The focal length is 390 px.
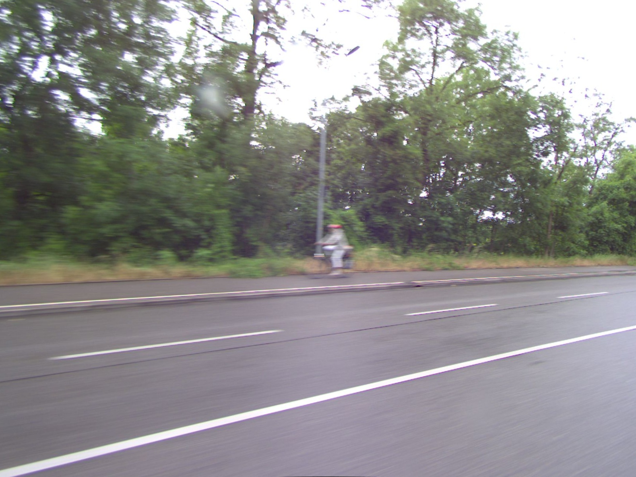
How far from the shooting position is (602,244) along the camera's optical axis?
29.2 metres

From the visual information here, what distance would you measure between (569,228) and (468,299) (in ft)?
74.1

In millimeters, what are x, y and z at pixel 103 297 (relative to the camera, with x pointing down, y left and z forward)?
(1217, 4623, 8607)

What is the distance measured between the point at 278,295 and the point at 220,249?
4694mm

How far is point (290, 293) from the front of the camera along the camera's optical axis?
34.2 feet

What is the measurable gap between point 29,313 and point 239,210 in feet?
28.5

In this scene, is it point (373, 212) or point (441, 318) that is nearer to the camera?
point (441, 318)

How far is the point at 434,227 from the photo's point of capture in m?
24.3

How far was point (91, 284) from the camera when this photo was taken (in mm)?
10128

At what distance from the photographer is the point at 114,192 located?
12912 mm

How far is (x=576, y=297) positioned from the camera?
35.2ft

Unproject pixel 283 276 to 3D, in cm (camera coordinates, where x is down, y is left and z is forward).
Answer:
(118, 111, 1271)

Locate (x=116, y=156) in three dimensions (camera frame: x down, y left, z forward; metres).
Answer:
(-2.60, 6.65, 13.18)

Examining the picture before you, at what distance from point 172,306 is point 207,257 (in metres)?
6.43

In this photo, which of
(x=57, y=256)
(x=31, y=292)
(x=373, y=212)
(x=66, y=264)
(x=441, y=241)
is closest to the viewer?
(x=31, y=292)

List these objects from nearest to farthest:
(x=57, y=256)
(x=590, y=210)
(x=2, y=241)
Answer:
1. (x=57, y=256)
2. (x=2, y=241)
3. (x=590, y=210)

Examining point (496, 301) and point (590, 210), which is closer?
point (496, 301)

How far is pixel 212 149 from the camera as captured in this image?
17.7m

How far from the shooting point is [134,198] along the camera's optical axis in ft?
44.7

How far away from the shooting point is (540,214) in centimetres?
2360

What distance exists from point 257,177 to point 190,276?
475cm

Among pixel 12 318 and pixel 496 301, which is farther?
pixel 496 301

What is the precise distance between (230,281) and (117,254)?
510 centimetres
